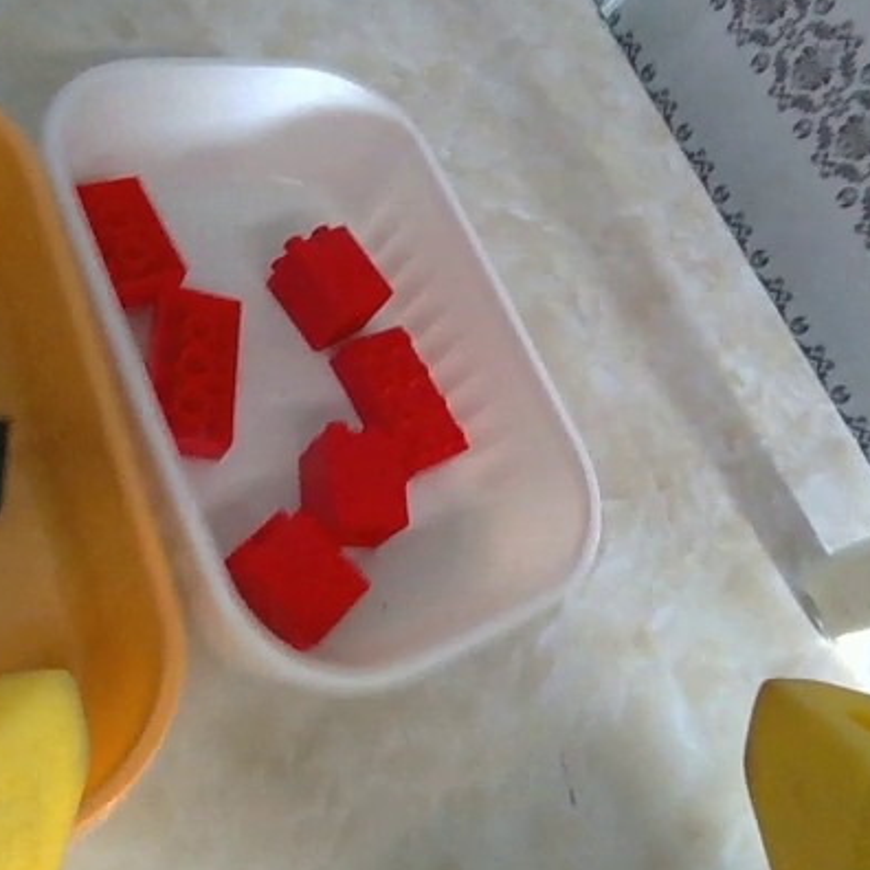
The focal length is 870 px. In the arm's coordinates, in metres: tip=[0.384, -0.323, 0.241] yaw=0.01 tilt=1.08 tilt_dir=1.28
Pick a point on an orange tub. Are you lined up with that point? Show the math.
Orange tub: at (150, 598)
Where the gripper would land if lowered straight down: (54, 844)
Error right in the image ≈ 0.003 m
Error up in the image ≈ 0.060 m
Image right, in the arm's axes = (cos(yaw), sin(yaw)) = (cos(0.01), sin(0.01)) = (1.000, 0.010)
Image up, in the arm's axes = (-sin(yaw), cos(yaw)) = (-0.010, 1.000)
Move = error right × image right + error up × image up = 0.003 × (1.000, 0.010) + 0.060 × (-0.010, 1.000) = (0.002, 0.060) m
New position = tip + move = (0.384, -0.323) + (0.002, 0.060) = (0.386, -0.263) m
Length of the move = √(0.002² + 0.060²) = 0.060 m
Lined up (within 0.02 m)? 0.060 ≥ 0.02, so no
